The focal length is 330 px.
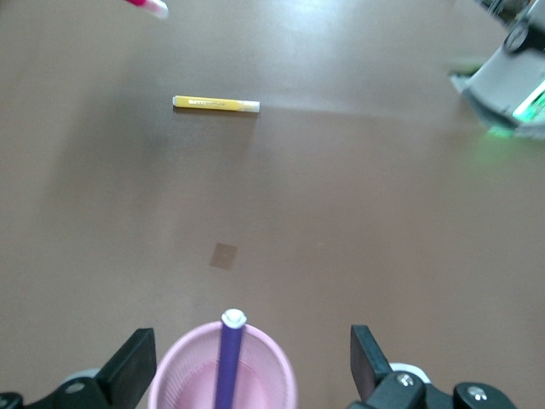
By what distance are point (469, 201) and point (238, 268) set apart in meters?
0.364

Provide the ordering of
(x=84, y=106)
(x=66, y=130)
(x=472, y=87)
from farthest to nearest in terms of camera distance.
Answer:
1. (x=472, y=87)
2. (x=84, y=106)
3. (x=66, y=130)

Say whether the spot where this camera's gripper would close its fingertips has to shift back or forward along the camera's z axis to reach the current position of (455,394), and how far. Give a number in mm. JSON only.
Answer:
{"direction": "back", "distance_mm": 66}

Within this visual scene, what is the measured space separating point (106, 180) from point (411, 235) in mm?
402

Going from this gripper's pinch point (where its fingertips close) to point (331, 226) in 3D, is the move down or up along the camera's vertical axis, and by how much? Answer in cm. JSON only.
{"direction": "up", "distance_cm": 3.9}

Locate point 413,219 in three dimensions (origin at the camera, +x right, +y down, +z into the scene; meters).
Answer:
(0.191, 0.015, 0.454)

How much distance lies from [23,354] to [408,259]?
413 millimetres

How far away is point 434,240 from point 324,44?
510mm

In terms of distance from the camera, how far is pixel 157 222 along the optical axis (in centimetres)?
39.0

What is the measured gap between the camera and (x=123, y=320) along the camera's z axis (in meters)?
0.318

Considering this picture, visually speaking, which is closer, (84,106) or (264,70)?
(84,106)

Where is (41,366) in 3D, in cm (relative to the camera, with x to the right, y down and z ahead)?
(-20.3, 13.8, 28.5)

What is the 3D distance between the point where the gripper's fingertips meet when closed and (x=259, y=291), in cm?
19.5

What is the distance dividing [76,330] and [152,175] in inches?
7.99

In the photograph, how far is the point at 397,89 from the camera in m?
0.659

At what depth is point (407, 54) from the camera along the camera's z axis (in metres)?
0.762

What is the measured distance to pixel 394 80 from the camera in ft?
2.226

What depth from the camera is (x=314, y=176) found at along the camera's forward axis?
1.558ft

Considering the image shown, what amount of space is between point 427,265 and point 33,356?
42.5cm

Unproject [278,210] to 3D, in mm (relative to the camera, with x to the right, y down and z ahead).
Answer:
(5, 2, 429)

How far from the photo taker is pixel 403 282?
39.1 cm

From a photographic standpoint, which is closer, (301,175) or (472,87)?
(301,175)

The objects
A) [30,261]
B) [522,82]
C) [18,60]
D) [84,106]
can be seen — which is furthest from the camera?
[522,82]

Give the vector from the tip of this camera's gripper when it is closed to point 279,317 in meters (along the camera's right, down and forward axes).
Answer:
(0.015, 0.051, 0.179)

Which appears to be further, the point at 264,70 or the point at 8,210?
the point at 264,70

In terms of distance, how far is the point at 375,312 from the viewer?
0.363 meters

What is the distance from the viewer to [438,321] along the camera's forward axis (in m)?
0.367
